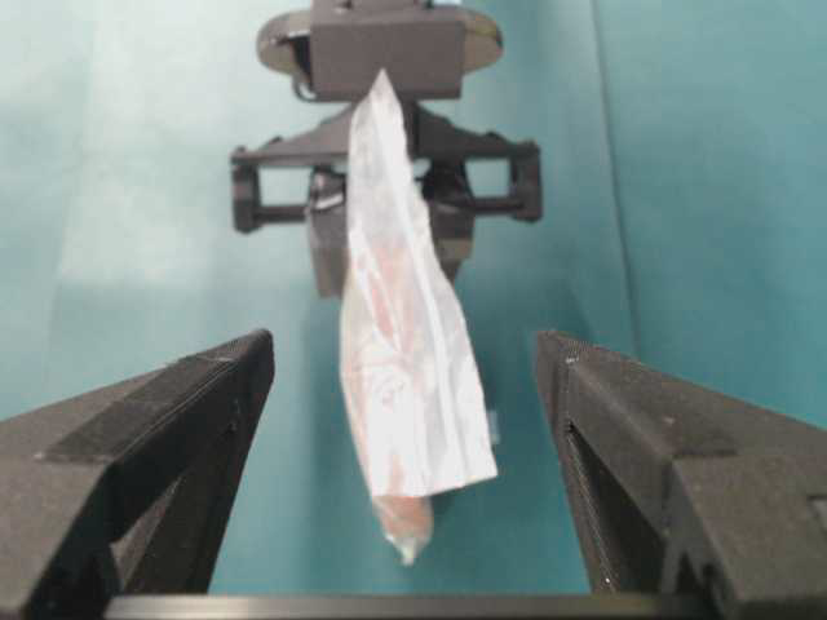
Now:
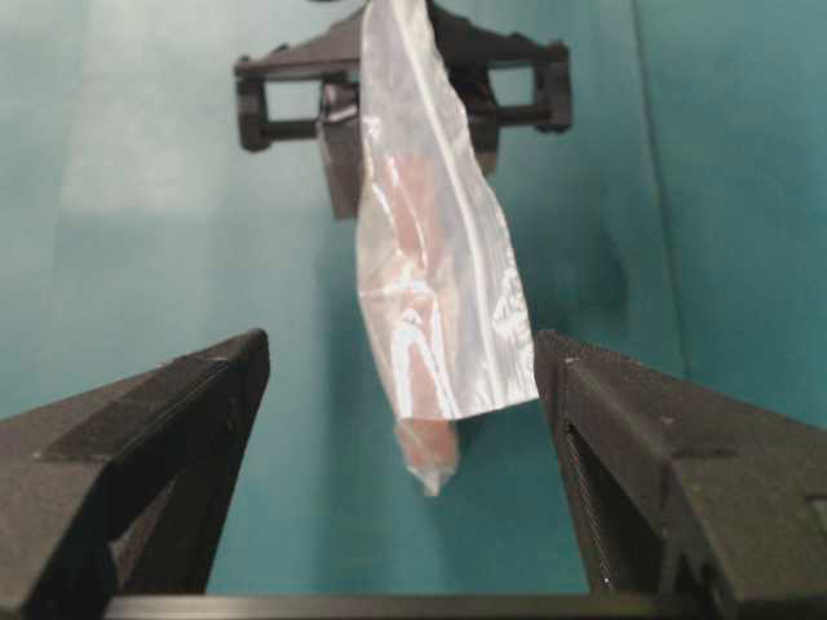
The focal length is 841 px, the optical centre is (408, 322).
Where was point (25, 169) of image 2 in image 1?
[25, 241]
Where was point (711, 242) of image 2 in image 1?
[675, 321]
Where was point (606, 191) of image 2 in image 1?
[577, 271]
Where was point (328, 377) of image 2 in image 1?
[312, 448]
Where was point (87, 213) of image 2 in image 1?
[84, 285]
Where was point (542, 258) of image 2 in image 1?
[515, 335]
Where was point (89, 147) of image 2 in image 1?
[88, 221]
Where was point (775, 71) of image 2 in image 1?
[738, 158]
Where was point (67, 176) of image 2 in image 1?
[66, 249]
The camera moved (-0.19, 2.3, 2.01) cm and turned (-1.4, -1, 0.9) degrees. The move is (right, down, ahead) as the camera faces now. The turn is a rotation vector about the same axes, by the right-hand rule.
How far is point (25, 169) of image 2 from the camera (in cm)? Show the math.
Same point in image 1: (25, 241)
Lens distortion: small
Corrected for the turn = (25, 241) rotated by (1.4, 1, -0.9) degrees = (40, 227)
Parallax in y = 227 - 169 = 58 px
Pixels from centre = 227 - 322 = -95 px
Depth = (focal length * move down - pixels from centre * move ahead) / parallax = (841 * 2.3 - (-95) * 2.01) / 58 = (1934.3 - (-190.95)) / 58 = 2125.25 / 58 = 36.6 cm
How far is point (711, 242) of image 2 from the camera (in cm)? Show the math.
Same point in image 1: (675, 321)
Lens distortion: small
Corrected for the turn = (675, 321) rotated by (1.4, 1, -0.9) degrees = (691, 296)
Parallax in y = 296 - 242 = 54 px
Pixels from centre = 296 - 322 = -26 px
Depth = (focal length * move down - pixels from centre * move ahead) / parallax = (841 * 2.3 - (-26) * 2.01) / 54 = (1934.3 - (-52.26)) / 54 = 1986.56 / 54 = 36.8 cm
